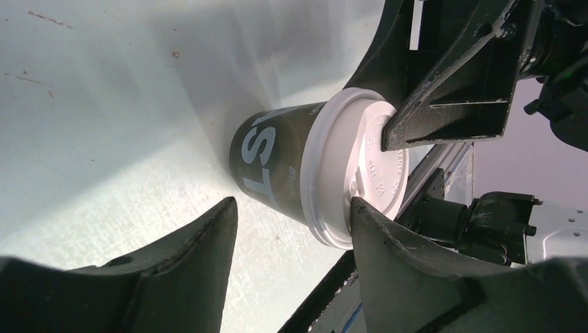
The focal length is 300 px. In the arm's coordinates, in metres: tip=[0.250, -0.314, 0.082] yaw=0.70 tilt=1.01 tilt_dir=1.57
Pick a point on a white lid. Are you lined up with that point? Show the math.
White lid: pixel (348, 170)
Spot straight below the gripper: (292, 203)
Error right in the picture: about 0.010 m
Error up in the picture: about 0.019 m
Picture right, in the arm's axes = (cos(yaw), sin(yaw)) = (cos(0.70), sin(0.70)) = (0.765, 0.644)
Picture up, in the arm's axes = (-sin(yaw), cos(yaw)) = (-0.644, 0.765)
Move = error right * picture right + error up * picture up = 0.010 * (0.765, 0.644) + 0.019 * (-0.644, 0.765) = (-0.005, 0.021) m
New position = tip + move = (0.250, -0.314) + (-0.005, 0.021) = (0.245, -0.293) m
Distance to move = sqrt((-0.005)^2 + 0.021^2) = 0.022 m
Lined up (within 0.02 m)? 0.022 >= 0.02, so no
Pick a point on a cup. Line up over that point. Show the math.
Cup: pixel (309, 161)
Spot straight below the gripper: (292, 203)
Error right in the picture: about 0.003 m
Error up in the picture: about 0.022 m
Picture right, in the arm's axes = (cos(yaw), sin(yaw)) = (cos(0.70), sin(0.70)) = (0.765, 0.644)
Picture up, in the arm's axes = (-sin(yaw), cos(yaw)) = (-0.644, 0.765)
Move = error right * picture right + error up * picture up = 0.003 * (0.765, 0.644) + 0.022 * (-0.644, 0.765) = (-0.012, 0.019) m
New position = tip + move = (0.250, -0.314) + (-0.012, 0.019) = (0.238, -0.295) m
Distance to move = sqrt((-0.012)^2 + 0.019^2) = 0.022 m
Lined up to begin with (within 0.02 m)? 0.022 >= 0.02, so no
